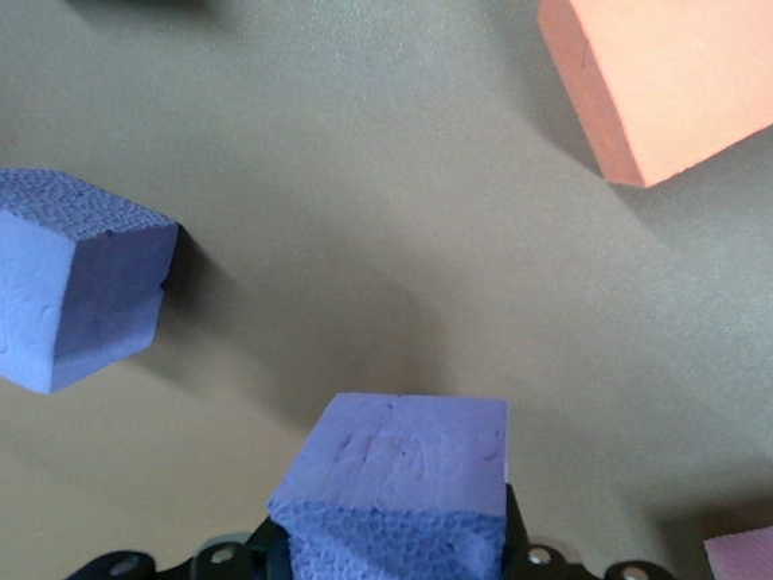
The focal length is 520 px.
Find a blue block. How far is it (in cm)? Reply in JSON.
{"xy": [85, 255], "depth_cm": 16.9}
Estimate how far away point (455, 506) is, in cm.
12.3
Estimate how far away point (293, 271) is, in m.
0.22
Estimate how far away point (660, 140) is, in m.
0.13
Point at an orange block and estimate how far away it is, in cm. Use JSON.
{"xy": [670, 80], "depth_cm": 12.9}
